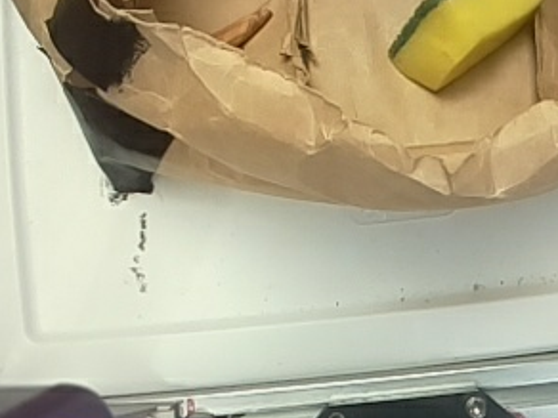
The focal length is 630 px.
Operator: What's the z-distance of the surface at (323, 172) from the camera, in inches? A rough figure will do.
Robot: roughly 7 in
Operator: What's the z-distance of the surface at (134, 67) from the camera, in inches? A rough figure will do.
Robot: roughly 7 in
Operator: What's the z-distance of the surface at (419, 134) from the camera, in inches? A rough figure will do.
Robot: roughly 11 in
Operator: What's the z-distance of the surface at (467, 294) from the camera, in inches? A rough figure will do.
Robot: roughly 11 in
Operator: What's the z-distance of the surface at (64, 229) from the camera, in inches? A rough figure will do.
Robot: roughly 12 in
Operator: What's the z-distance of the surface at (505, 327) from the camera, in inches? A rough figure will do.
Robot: roughly 11 in
